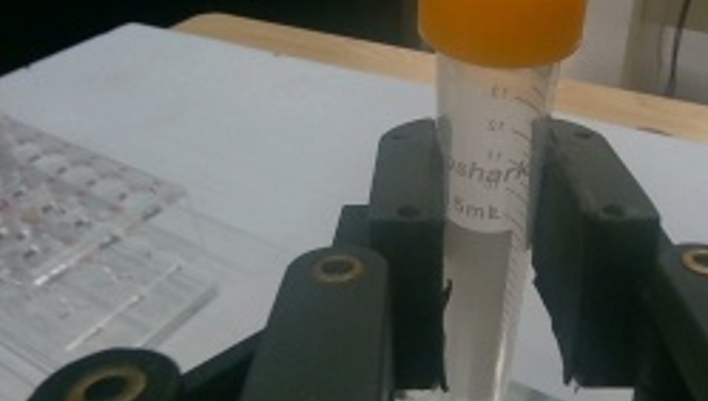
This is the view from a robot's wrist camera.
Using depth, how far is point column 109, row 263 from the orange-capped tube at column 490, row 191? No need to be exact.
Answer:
~284 mm
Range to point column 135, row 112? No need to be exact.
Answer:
~536 mm
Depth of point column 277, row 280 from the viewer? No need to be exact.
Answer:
~358 mm
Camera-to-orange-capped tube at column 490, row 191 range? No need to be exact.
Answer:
~79 mm
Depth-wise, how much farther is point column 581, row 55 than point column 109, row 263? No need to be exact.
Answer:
~1843 mm
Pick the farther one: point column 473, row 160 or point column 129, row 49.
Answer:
Point column 129, row 49
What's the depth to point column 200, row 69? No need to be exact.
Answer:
~596 mm
